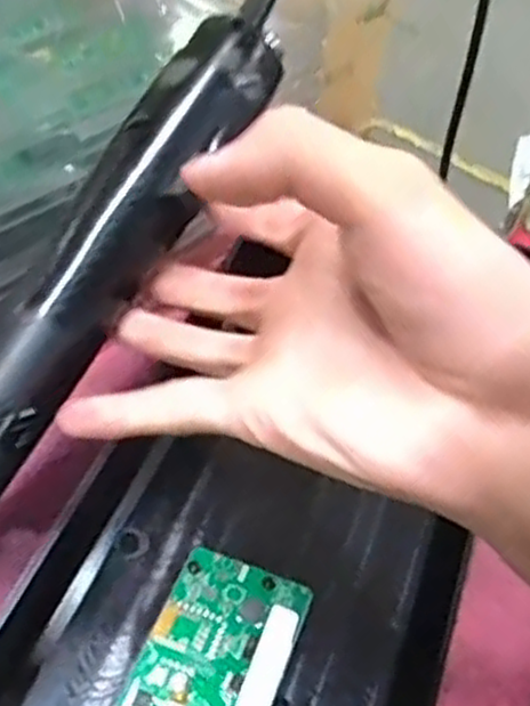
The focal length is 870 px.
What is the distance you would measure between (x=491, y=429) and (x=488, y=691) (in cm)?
14.8

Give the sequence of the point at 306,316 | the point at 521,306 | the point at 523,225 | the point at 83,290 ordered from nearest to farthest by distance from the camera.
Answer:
the point at 521,306 < the point at 306,316 < the point at 83,290 < the point at 523,225

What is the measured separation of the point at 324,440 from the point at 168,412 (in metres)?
0.053

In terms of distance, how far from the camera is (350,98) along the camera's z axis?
181.8 centimetres

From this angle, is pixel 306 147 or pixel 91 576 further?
pixel 91 576

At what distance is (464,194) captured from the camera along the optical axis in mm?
2102

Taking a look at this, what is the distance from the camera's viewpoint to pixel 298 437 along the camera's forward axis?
9.08 inches

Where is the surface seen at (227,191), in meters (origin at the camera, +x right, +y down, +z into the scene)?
(-0.009, -0.040, 0.223)

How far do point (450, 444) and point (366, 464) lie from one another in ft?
0.073

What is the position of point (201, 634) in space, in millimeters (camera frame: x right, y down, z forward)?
(-22, 99, 300)

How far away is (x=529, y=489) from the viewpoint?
206 millimetres

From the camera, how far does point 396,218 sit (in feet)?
0.666

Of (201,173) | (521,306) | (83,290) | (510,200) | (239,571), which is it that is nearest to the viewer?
(521,306)

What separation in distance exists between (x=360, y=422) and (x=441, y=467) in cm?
2.5

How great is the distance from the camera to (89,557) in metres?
0.320

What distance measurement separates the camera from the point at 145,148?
1.008 feet

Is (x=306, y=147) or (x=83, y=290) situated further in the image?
(x=83, y=290)

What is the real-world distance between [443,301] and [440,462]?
3.8 centimetres

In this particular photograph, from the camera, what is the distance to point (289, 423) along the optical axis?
232 mm

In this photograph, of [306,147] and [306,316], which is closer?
[306,147]

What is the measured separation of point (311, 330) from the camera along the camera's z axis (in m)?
0.246

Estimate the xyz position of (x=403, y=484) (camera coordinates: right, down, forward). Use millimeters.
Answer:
(34, 32, 213)

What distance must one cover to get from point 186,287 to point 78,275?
44mm
